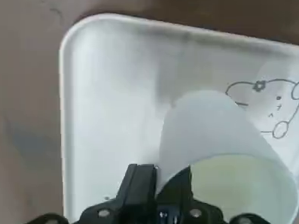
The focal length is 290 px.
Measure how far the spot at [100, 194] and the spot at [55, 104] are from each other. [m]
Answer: 0.109m.
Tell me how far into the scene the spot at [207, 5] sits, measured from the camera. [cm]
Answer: 18.2cm.
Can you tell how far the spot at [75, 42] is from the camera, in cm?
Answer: 19.9cm.
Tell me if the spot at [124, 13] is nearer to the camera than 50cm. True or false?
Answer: True.
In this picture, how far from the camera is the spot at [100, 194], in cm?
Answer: 29.8cm.
